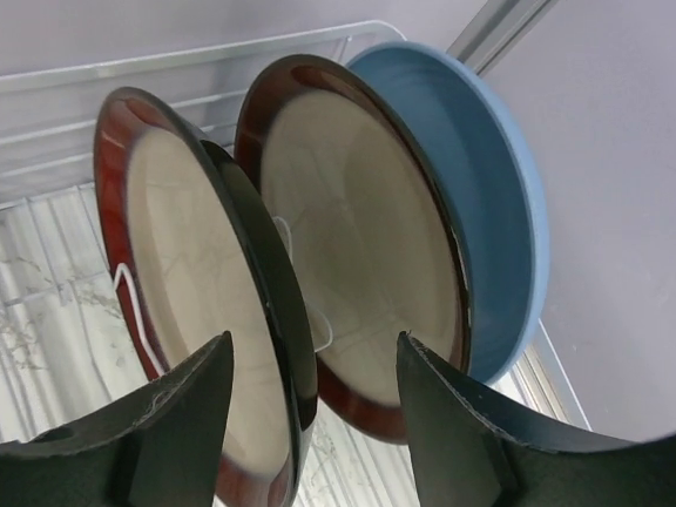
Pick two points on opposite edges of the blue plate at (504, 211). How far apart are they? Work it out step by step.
Actual size ≈ 14.3 cm
Edge pixels: (413, 43), (530, 339)
Apparent size = √((530 − 413)² + (339 − 43)²) = 318 px
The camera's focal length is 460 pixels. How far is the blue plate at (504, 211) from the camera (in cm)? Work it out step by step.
Depth = focal length × actual size ÷ apparent size = 460 × 14.3 ÷ 318 = 20.7 cm
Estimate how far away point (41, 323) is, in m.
0.295
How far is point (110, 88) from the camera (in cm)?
24.7
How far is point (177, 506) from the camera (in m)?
0.091
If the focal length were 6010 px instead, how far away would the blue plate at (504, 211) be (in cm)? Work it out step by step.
Depth = focal length × actual size ÷ apparent size = 6010 × 14.3 ÷ 318 = 270.3 cm
